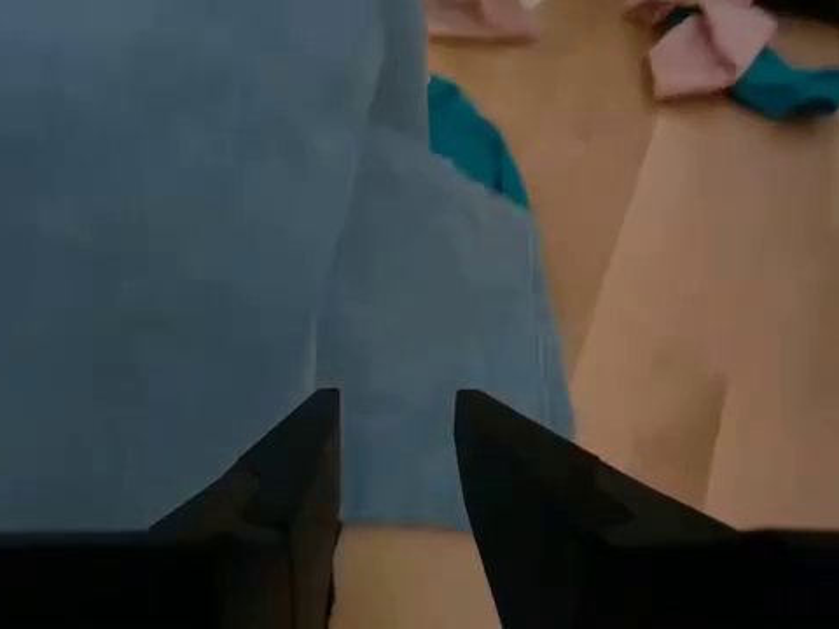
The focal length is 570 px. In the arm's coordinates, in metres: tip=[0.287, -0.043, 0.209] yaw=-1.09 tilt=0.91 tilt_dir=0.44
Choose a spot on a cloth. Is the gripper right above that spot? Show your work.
Cloth: at (467, 140)
Where the gripper would land: (349, 577)
Gap right in the image ≈ 0.088 m
Gap up in the image ≈ 0.306 m
Image right, in the arm's axes = (cos(yaw), sin(yaw)) = (cos(-1.09), sin(-1.09)) = (0.462, -0.887)
Image up, in the arm's axes = (-sin(yaw), cos(yaw)) = (0.887, 0.462)
Move = gap right × image right + gap up × image up = 0.088 × (0.462, -0.887) + 0.306 × (0.887, 0.462) = (0.312, 0.063) m
Target = tip + move = (0.287, -0.043) + (0.312, 0.063) = (0.599, 0.020) m
Length of the move = √(0.312² + 0.063²) = 0.318 m
Lined up (within 0.02 m)? 0.318 ≥ 0.02, so no
